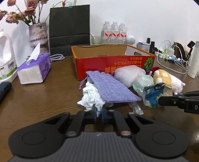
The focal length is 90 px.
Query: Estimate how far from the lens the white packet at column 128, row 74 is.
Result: 248 mm
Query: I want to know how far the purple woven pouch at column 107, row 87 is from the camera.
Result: 195 mm
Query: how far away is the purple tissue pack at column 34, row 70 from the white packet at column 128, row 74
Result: 285 mm
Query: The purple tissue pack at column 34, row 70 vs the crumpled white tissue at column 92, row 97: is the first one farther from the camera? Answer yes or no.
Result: yes
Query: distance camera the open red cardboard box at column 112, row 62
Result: 286 mm
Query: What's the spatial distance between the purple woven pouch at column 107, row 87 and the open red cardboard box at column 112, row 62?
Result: 120 mm
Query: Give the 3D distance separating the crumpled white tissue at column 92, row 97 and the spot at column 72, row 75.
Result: 183 mm
